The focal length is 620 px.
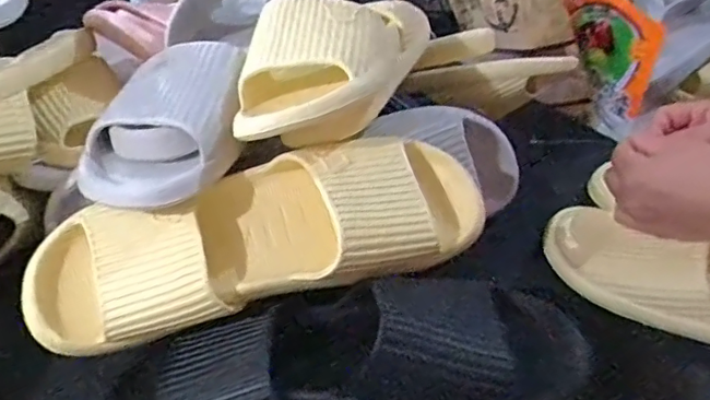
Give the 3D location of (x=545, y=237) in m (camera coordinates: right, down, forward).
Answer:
(0.166, 0.033, 0.543)

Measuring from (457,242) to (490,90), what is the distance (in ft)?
0.796

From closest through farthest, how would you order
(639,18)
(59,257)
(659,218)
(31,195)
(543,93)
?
(59,257)
(659,218)
(31,195)
(639,18)
(543,93)

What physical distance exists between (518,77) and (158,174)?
0.368m

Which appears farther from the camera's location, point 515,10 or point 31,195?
point 515,10

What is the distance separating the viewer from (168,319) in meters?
0.405

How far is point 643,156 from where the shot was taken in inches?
19.59

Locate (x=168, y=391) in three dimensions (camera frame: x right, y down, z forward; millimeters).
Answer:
(-124, 128, 412)

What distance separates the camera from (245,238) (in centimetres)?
43.8

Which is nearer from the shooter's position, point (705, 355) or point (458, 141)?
point (705, 355)

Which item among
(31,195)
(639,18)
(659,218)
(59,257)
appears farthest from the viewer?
(639,18)

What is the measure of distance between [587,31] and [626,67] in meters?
0.079

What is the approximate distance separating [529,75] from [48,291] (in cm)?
45.9

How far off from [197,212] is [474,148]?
24.8 centimetres

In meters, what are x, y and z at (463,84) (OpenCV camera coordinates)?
(0.113, -0.120, 0.646)

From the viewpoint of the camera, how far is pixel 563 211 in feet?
1.821

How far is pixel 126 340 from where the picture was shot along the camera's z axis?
41.0cm

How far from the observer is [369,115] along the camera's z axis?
0.454m

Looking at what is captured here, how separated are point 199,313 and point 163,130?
128 mm

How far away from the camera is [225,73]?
449mm

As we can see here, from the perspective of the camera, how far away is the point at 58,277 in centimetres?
41.6

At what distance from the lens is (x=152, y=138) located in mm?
431
